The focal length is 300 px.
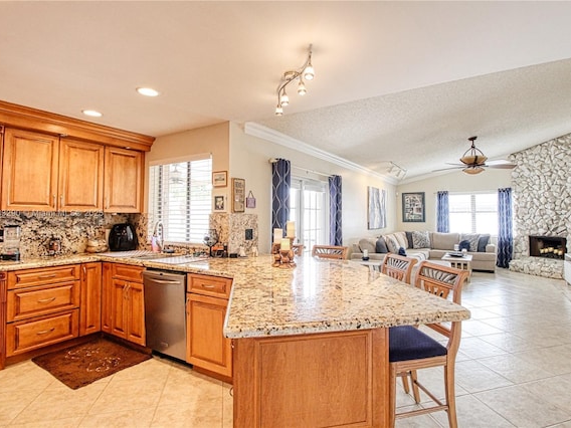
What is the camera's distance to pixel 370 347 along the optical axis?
1.33 m

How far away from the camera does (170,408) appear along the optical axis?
213 cm

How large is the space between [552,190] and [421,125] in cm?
491

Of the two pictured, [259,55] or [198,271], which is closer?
[259,55]

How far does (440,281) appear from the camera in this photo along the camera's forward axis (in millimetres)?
1719

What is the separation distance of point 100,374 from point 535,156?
9181 millimetres

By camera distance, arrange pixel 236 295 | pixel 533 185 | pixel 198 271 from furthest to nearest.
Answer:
pixel 533 185 → pixel 198 271 → pixel 236 295

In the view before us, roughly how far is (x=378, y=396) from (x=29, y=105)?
139 inches

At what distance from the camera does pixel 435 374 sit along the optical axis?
2.53 m

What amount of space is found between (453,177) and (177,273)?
28.1 ft

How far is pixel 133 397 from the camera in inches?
89.3

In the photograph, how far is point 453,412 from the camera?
1535 millimetres

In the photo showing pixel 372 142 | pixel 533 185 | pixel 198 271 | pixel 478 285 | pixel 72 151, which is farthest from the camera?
pixel 533 185

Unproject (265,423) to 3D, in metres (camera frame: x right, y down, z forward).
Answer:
(-0.08, 0.87, 1.26)

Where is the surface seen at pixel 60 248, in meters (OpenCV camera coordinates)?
(-2.51, 0.39, 3.50)

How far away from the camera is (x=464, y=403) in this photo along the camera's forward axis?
6.93 feet

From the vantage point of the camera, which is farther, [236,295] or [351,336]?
[236,295]

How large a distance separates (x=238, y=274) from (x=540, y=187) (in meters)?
8.00

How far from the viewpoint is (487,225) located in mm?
8207

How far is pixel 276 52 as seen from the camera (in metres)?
1.80

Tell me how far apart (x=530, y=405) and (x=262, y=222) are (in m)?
2.79

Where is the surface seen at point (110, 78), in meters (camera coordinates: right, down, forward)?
(-1.23, -0.95, 2.19)

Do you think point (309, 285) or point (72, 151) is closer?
point (309, 285)
